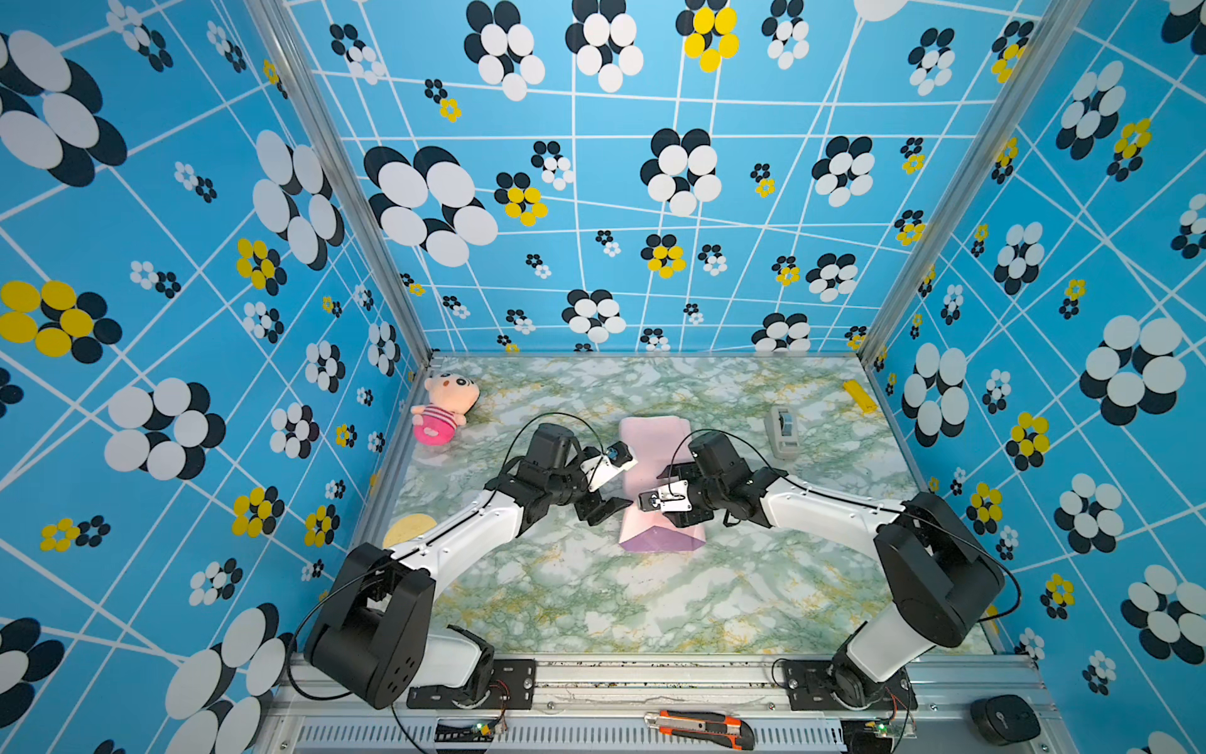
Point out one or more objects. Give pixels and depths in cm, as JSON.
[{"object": "black computer mouse", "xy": [1003, 720], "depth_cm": 69.4}, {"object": "yellow tape piece", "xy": [864, 400], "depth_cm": 111.8}, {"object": "pink plush doll toy", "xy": [450, 397], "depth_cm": 105.6}]
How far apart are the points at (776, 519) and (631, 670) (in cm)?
38.1
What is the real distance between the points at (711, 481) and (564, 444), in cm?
25.2
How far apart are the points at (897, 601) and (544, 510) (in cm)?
44.4
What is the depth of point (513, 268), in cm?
107.7
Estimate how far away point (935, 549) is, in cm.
51.9
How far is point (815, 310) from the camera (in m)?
1.158
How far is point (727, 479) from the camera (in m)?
0.707
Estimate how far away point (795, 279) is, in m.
1.102
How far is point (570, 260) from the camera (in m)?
1.060
